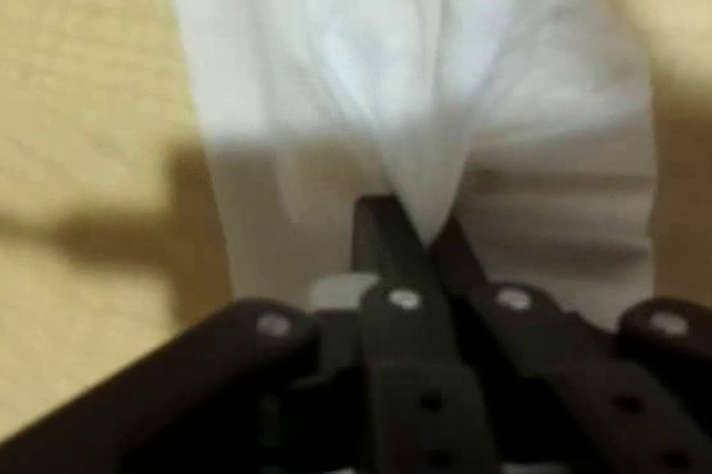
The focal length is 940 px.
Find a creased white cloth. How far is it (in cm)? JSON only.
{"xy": [416, 72], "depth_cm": 14.9}
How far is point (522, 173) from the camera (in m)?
0.150
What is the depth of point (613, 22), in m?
0.152
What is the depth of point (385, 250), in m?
0.147
